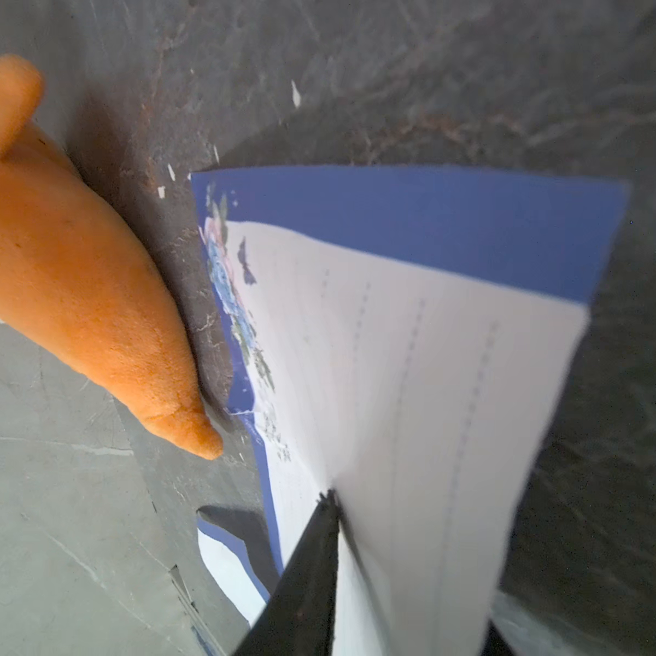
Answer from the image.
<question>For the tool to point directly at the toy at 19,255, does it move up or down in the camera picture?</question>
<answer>Up</answer>
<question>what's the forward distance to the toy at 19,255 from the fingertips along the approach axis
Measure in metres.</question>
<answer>0.059 metres</answer>
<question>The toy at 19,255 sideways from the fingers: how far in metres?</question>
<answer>Left 0.121 metres</answer>
